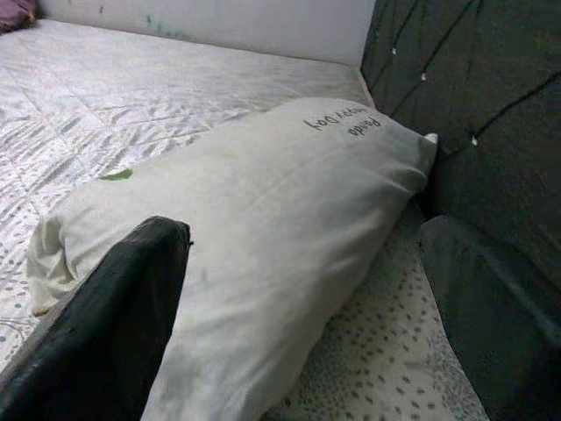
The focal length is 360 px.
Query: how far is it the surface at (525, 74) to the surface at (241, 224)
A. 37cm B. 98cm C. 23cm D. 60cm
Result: A.
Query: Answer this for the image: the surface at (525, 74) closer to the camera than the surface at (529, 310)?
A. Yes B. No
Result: B.
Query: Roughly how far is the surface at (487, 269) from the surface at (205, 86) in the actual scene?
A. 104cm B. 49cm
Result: A.
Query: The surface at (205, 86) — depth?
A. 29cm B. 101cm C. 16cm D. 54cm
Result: B.
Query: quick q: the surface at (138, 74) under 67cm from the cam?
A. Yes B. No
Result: B.
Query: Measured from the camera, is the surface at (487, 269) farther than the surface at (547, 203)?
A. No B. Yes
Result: A.
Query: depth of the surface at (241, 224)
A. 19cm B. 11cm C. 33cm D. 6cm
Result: C.
